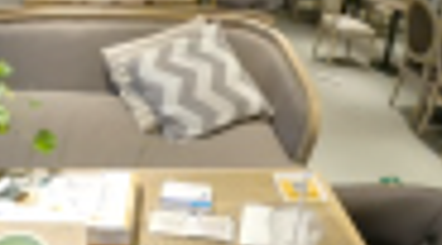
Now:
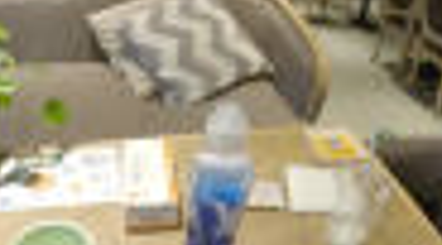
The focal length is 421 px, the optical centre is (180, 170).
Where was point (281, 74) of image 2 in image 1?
[278, 116]
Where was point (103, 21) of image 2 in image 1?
[116, 55]
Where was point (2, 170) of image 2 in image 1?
out of view
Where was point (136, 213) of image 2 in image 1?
[96, 233]
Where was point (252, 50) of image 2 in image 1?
[253, 92]
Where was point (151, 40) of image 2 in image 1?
[156, 78]
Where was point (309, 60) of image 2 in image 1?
[304, 104]
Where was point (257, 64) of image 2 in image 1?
[256, 105]
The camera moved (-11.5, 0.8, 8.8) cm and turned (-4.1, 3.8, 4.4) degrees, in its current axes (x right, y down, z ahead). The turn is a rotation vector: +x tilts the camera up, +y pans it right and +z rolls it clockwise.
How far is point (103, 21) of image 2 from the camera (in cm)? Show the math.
In image 1: (116, 55)
Lens distortion: too large to triangulate
Depth: about 145.6 cm
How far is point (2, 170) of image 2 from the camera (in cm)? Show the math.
In image 1: out of view, so can't triangulate
Depth: about 70.0 cm
